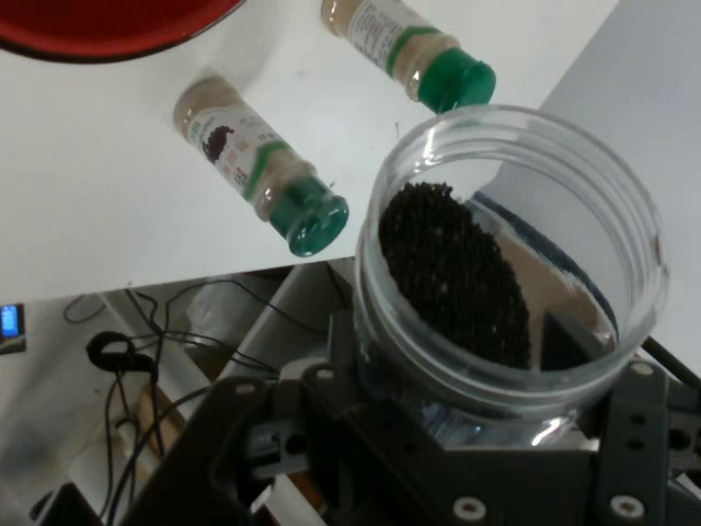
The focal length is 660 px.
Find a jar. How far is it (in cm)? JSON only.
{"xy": [424, 59], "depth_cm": 34.0}
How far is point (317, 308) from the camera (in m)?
1.389
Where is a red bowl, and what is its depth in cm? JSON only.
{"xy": [49, 30], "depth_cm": 20.5}
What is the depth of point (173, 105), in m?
0.345
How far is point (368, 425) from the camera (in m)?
0.112
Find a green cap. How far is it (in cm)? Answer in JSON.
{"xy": [310, 216], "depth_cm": 31.3}
